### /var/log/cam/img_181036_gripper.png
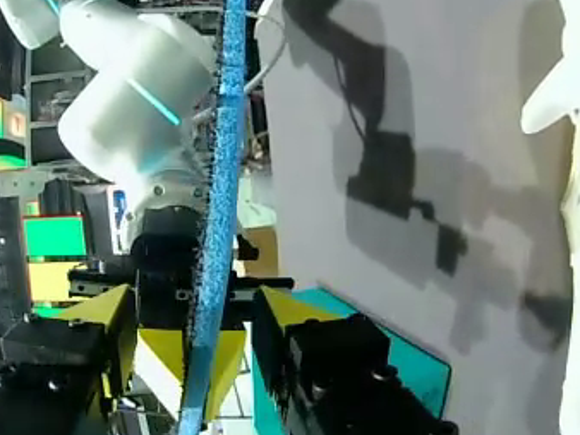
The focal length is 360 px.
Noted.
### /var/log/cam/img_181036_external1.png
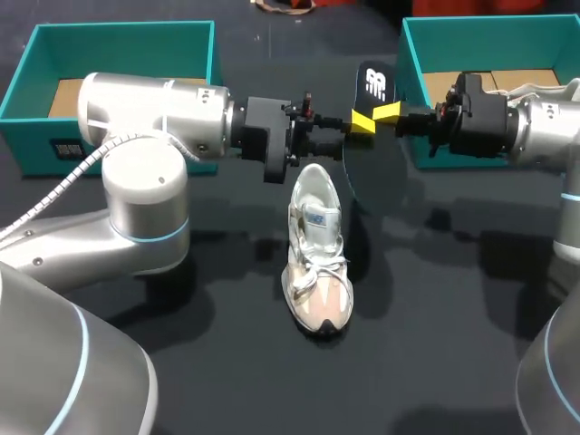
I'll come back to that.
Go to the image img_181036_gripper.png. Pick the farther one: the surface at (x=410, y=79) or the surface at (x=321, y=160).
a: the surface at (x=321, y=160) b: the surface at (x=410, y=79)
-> a
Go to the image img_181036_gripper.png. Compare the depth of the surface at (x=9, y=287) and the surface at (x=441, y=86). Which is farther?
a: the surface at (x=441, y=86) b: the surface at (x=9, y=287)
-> b
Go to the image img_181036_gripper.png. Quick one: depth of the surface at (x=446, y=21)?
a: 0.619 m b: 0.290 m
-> b
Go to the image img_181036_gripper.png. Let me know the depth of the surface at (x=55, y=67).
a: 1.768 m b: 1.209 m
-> a
